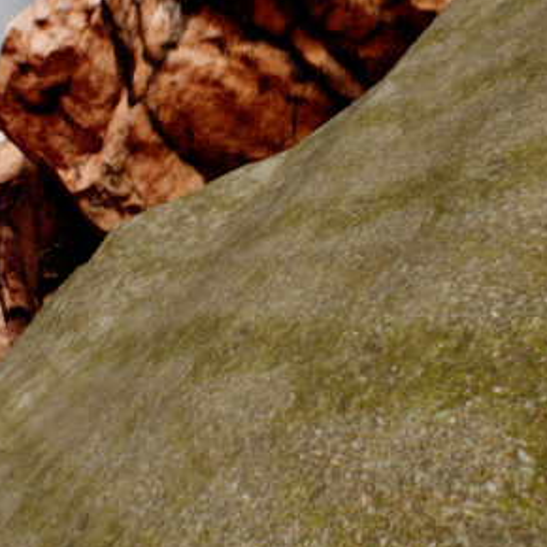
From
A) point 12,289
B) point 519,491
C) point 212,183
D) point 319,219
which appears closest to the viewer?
point 519,491

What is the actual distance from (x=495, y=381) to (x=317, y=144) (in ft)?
50.3

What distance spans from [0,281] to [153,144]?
68.3 feet

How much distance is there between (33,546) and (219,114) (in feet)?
55.4

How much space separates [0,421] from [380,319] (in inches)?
582

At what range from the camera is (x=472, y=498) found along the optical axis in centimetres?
406

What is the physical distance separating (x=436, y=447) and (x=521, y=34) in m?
9.36

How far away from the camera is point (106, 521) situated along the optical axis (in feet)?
24.2

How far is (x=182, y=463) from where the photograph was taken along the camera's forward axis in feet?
23.4

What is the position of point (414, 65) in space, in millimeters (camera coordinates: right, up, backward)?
(3391, 5056, -14023)

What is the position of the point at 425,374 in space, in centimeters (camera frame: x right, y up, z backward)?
(135, -87, -546)

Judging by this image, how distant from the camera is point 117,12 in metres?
24.0

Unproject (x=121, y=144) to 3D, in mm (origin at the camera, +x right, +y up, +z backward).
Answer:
(-6225, 5395, -24485)

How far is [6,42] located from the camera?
88.7 feet

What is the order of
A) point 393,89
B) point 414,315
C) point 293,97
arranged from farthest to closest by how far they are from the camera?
1. point 293,97
2. point 393,89
3. point 414,315

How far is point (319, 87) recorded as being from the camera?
2085 cm

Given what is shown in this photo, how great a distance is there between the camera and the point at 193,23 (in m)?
21.9

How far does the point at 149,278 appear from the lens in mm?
19937

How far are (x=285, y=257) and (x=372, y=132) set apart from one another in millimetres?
3981

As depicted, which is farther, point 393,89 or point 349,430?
point 393,89

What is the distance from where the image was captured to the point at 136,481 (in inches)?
299

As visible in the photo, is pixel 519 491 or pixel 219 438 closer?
pixel 519 491

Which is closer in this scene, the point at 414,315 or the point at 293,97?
the point at 414,315
